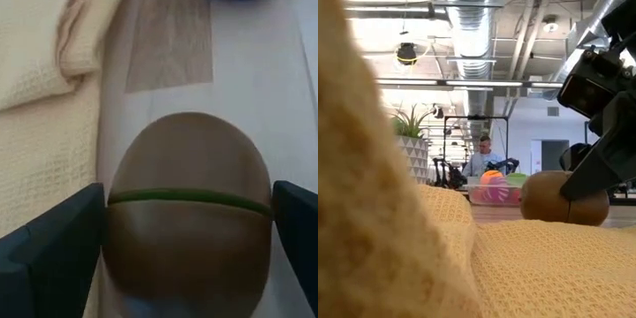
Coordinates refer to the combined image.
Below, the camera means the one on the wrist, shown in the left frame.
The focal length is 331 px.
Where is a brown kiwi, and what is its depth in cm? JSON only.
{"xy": [186, 211], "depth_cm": 8.0}
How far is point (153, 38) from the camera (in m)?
0.189
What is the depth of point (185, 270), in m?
0.078
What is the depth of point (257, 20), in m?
0.173
